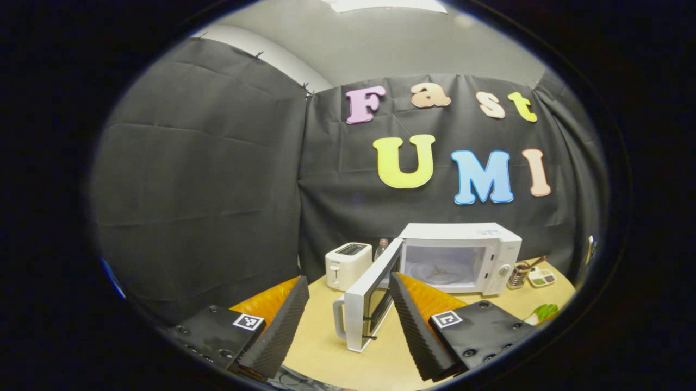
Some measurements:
The distance from the white toaster at [348, 263] to the point at [239, 178] is 67.5 cm.
By my estimate, the white toaster at [348, 263] is 59.9 cm from the camera.
In camera coordinates, the point at [239, 178] has a depth of 73.2 cm.
The point at [318, 273] sits 113.0 cm from the camera.
From the viewpoint of this photo, the point at [381, 180] is 93.5 cm away.
In camera coordinates, the point at [370, 167] has a depth of 96.8 cm.
